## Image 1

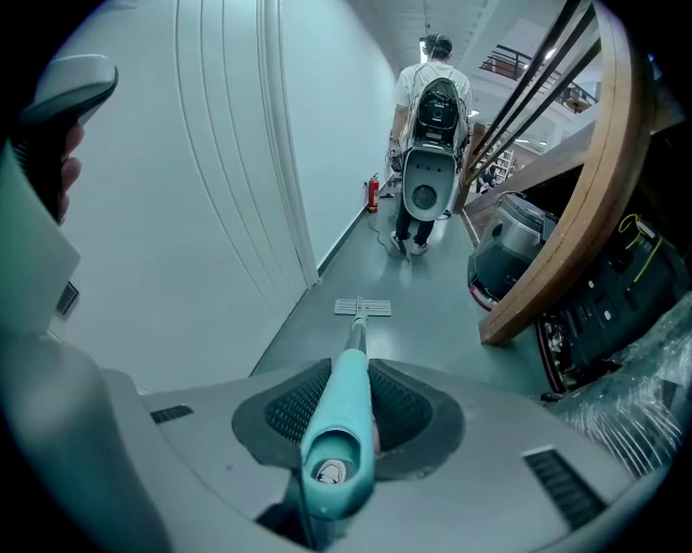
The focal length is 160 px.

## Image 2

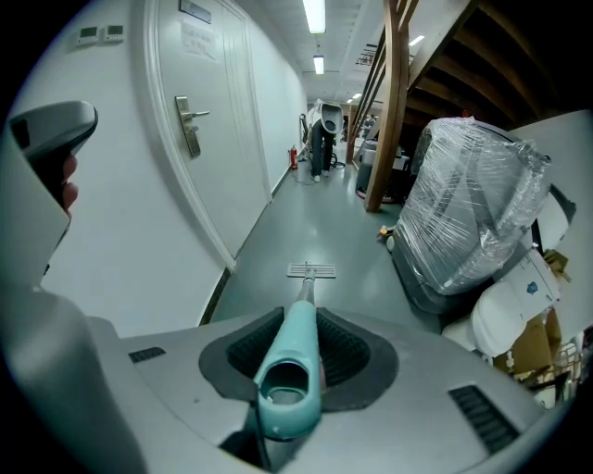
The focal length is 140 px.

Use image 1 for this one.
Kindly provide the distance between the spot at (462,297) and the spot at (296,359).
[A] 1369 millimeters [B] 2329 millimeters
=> A
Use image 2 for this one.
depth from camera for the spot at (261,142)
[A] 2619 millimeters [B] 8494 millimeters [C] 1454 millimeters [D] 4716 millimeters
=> C
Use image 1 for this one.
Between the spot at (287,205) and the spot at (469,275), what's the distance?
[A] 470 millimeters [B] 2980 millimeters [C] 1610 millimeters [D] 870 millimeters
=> C
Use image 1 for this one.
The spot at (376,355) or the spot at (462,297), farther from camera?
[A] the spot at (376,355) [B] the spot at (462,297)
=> B
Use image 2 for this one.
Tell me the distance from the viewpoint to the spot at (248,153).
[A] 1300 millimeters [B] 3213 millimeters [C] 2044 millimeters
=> A
